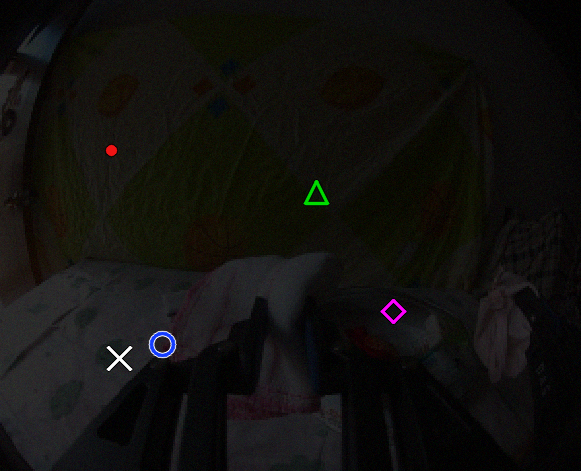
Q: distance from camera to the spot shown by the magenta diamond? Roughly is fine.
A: 0.36 m.
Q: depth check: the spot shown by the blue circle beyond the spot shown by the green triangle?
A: No.
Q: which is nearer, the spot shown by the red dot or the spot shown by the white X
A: The spot shown by the white X.
